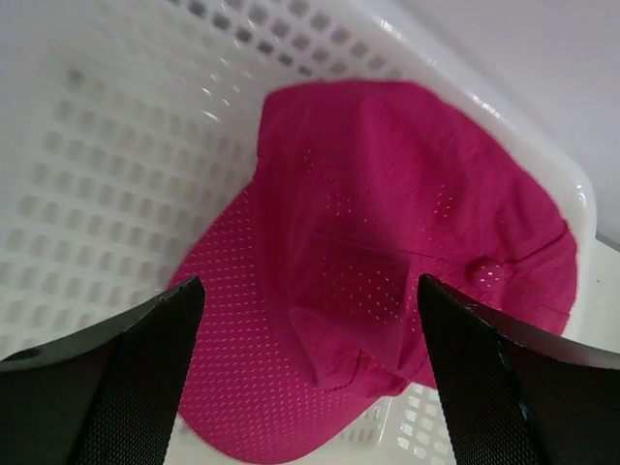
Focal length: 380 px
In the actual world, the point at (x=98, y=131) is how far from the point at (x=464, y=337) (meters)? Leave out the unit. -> 0.181
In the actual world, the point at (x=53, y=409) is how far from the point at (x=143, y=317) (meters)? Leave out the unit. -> 0.037
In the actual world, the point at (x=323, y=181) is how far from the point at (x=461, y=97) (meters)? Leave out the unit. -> 0.078
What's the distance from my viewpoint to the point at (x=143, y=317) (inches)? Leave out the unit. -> 3.9
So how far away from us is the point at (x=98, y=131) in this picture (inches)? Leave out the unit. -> 7.1
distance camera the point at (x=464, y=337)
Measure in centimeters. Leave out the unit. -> 10.1
